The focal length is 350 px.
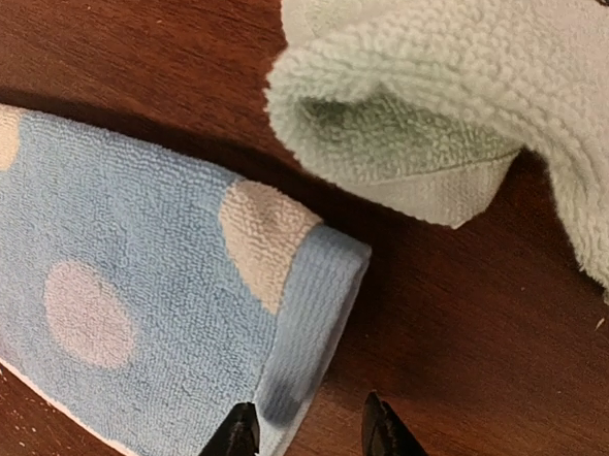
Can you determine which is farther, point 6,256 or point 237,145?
point 6,256

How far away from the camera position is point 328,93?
0.047m

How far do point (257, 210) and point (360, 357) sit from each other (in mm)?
53

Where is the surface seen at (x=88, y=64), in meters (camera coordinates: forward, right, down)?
(0.097, -0.076, -0.057)

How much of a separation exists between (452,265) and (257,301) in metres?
0.055

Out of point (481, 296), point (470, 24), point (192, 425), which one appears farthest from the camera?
point (192, 425)

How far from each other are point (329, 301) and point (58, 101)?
119mm

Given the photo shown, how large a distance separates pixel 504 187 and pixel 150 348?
121mm

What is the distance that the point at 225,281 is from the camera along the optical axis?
96mm

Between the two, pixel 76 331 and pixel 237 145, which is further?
pixel 76 331

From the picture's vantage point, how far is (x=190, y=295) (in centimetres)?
10.0

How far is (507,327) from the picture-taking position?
3.52 inches

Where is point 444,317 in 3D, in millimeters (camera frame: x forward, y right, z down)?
(92, 40, 25)

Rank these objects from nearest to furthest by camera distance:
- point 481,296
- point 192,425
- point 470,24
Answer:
point 470,24 < point 481,296 < point 192,425

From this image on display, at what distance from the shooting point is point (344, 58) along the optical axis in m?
0.041

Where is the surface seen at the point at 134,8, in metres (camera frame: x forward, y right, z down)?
(0.091, -0.056, -0.073)

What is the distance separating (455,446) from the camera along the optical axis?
0.329 ft

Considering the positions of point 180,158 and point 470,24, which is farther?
point 180,158

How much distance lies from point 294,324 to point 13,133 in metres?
0.128

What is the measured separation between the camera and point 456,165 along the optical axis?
0.204 feet

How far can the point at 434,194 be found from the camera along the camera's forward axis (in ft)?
0.216

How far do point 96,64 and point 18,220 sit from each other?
0.071 metres

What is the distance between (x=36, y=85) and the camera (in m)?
0.103
